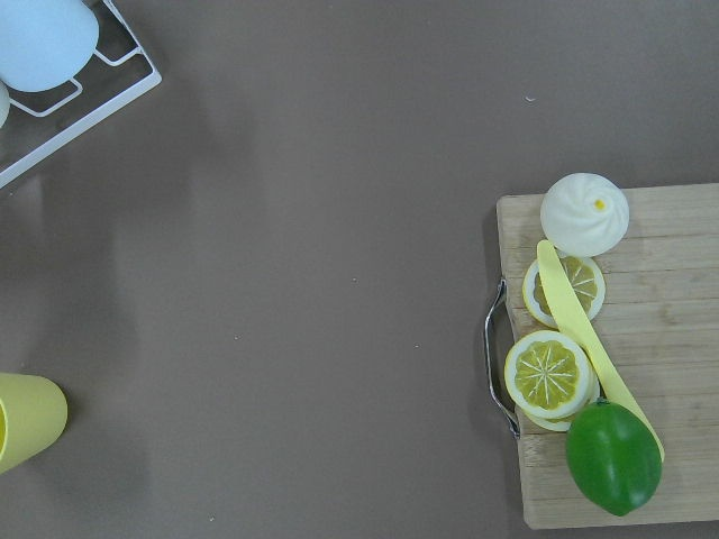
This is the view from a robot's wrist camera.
- Camera distance of the spot at pixel (124, 92)?
- Roughly 0.423 m.
- Camera distance of the bun at (584, 212)?
- Roughly 0.351 m.
- Camera distance of the spot at pixel (60, 475)?
- Roughly 0.393 m.
- Camera distance of the spot at pixel (438, 27)?
- Roughly 0.429 m.
- Camera distance of the spot at pixel (193, 167)?
- Roughly 0.422 m.
- Camera distance of the spot at pixel (205, 458)?
- Roughly 0.390 m.
